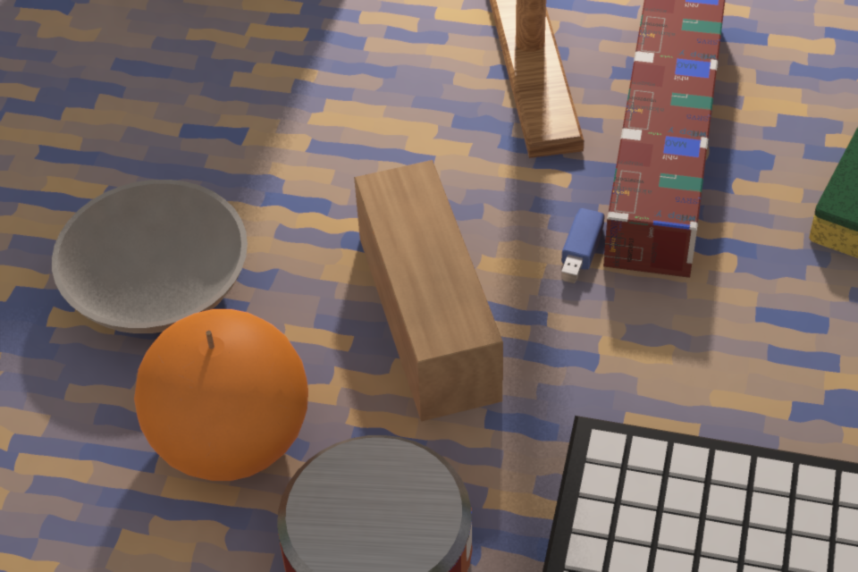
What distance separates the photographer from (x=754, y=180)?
35.00 inches

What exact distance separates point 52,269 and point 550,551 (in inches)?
11.28

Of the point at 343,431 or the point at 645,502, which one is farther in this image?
the point at 343,431

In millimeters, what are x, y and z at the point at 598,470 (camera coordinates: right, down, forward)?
(77, 84, 756)

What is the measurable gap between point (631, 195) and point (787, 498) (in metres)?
0.176

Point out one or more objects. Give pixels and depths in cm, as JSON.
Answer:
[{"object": "block", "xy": [429, 290], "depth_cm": 78.5}, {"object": "bowl", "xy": [149, 255], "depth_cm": 86.2}]

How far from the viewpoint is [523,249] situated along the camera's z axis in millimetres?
863

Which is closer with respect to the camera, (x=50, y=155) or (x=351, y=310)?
(x=351, y=310)

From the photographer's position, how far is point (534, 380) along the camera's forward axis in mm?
810

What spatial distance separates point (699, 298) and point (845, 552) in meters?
0.165

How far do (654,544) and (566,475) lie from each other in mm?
52

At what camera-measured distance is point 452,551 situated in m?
0.712

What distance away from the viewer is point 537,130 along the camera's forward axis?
901 millimetres

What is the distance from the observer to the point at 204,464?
0.738 m

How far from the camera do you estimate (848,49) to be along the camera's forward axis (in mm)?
951

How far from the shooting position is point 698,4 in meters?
0.921

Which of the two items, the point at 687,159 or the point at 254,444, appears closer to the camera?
the point at 254,444

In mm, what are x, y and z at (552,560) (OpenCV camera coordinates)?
(54, 121, 730)
